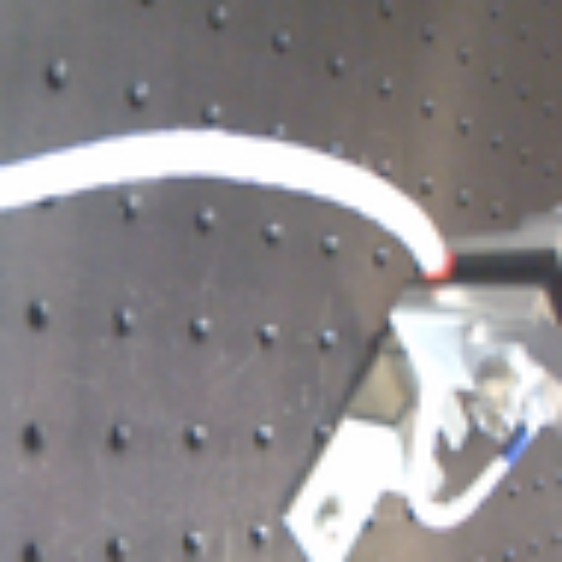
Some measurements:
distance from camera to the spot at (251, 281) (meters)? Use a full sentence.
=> Measured from the camera, the spot at (251, 281) is 0.201 m away.
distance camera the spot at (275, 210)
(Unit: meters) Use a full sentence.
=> The depth of the spot at (275, 210) is 0.206 m.
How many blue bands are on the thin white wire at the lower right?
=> There is one blue band on the thin white wire.
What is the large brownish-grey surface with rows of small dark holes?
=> It looks like a perforated metal panel.
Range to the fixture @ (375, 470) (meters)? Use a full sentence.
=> Seen from the camera, the fixture @ (375, 470) lies at a depth of 0.225 m.
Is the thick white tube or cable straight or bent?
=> Bent into an arch
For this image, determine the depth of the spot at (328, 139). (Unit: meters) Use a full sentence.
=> The distance from the camera to the spot at (328, 139) is 0.221 m.
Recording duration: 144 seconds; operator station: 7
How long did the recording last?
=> The recording lasted 144 seconds.
